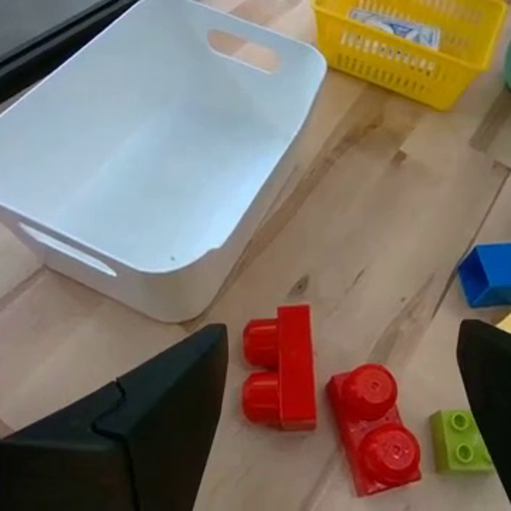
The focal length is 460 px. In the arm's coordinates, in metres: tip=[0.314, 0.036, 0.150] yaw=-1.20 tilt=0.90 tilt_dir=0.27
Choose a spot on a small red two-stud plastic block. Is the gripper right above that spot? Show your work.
Small red two-stud plastic block: pixel (277, 392)
Spot straight below the gripper: (284, 451)
Error right in the picture ≈ -0.006 m
Error up in the picture ≈ 0.025 m
Picture right, in the arm's axes = (cos(yaw), sin(yaw)) = (cos(-1.20), sin(-1.20)) = (0.362, -0.932)
Picture up, in the arm's axes = (-sin(yaw), cos(yaw)) = (0.932, 0.362)
Move = error right · picture right + error up · picture up = -0.006 · (0.362, -0.932) + 0.025 · (0.932, 0.362) = (0.021, 0.015) m
Goal = tip + move = (0.314, 0.036) + (0.021, 0.015) = (0.335, 0.051) m
Distance to move = √(0.021² + 0.015²) = 0.026 m
Lined up (within 0.02 m)? 0.026 ≥ 0.02, so no
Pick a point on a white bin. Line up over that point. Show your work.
White bin: pixel (125, 168)
Spot straight below the gripper: (284, 451)
Error right in the picture ≈ -0.121 m
Error up in the picture ≈ 0.190 m
Picture right, in the arm's axes = (cos(yaw), sin(yaw)) = (cos(-1.20), sin(-1.20)) = (0.362, -0.932)
Picture up, in the arm's axes = (-sin(yaw), cos(yaw)) = (0.932, 0.362)
Move = error right · picture right + error up · picture up = -0.121 · (0.362, -0.932) + 0.190 · (0.932, 0.362) = (0.133, 0.182) m
Goal = tip + move = (0.314, 0.036) + (0.133, 0.182) = (0.447, 0.218) m
Distance to move = √(0.133² + 0.182²) = 0.225 m
Lined up to begin with (within 0.02 m)? 0.225 ≥ 0.02, so no
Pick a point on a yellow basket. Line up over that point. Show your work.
Yellow basket: pixel (419, 71)
Spot straight below the gripper: (284, 451)
Error right in the picture ≈ 0.102 m
Error up in the picture ≈ 0.291 m
Picture right, in the arm's axes = (cos(yaw), sin(yaw)) = (cos(-1.20), sin(-1.20)) = (0.362, -0.932)
Picture up, in the arm's axes = (-sin(yaw), cos(yaw)) = (0.932, 0.362)
Move = error right · picture right + error up · picture up = 0.102 · (0.362, -0.932) + 0.291 · (0.932, 0.362) = (0.308, 0.010) m
Goal = tip + move = (0.314, 0.036) + (0.308, 0.010) = (0.622, 0.046) m
Distance to move = √(0.308² + 0.010²) = 0.308 m
Lined up to begin with (within 0.02 m)? 0.308 ≥ 0.02, so no
